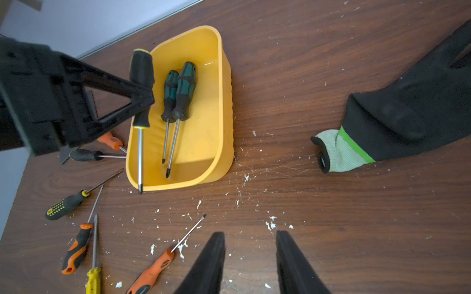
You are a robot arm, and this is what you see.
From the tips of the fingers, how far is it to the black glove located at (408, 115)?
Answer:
21.8 cm
